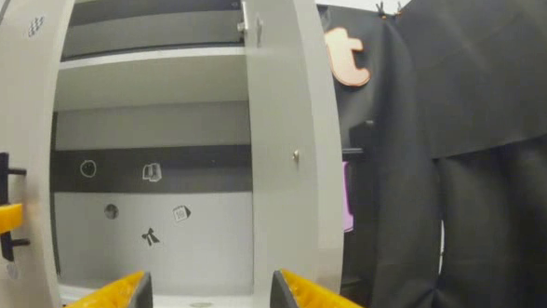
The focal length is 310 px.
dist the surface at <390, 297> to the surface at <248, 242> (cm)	69.3
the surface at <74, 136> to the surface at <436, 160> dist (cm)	117.3
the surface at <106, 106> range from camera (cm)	62.2
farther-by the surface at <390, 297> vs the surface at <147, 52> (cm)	53.8
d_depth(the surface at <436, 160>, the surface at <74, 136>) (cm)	35.7
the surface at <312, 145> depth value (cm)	15.8
